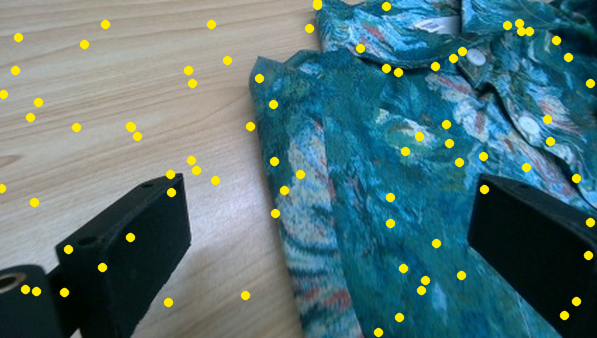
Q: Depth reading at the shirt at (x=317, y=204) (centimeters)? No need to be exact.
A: Looking through the camera, the shirt at (x=317, y=204) is about 11 cm away.
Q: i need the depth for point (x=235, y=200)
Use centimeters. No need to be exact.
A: Point (x=235, y=200) is at a depth of 13 cm.
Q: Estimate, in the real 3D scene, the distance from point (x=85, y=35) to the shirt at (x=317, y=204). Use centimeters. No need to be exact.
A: Point (x=85, y=35) and the shirt at (x=317, y=204) are 15 cm apart.
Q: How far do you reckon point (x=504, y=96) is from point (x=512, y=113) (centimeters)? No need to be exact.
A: A straight line from point (x=504, y=96) to point (x=512, y=113) would be 1 cm long.
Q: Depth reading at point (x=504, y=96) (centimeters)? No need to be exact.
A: The z-distance from the camera to point (x=504, y=96) is 18 cm.
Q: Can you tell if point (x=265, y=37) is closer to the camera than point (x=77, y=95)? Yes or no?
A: No.
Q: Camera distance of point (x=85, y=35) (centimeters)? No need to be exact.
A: The camera sees point (x=85, y=35) at a depth of 15 cm.
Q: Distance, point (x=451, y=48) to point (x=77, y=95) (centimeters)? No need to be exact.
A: From point (x=451, y=48) to point (x=77, y=95) it is 20 cm.
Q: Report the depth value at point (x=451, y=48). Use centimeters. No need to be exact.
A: The distance from the camera to point (x=451, y=48) comes out to 18 cm.
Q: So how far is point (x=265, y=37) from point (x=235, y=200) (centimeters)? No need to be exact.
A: In the real scene, point (x=265, y=37) and point (x=235, y=200) are separated by 10 cm, point to point.
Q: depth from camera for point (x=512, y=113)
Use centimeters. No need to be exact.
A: Point (x=512, y=113) appears at a camera distance of 18 cm.
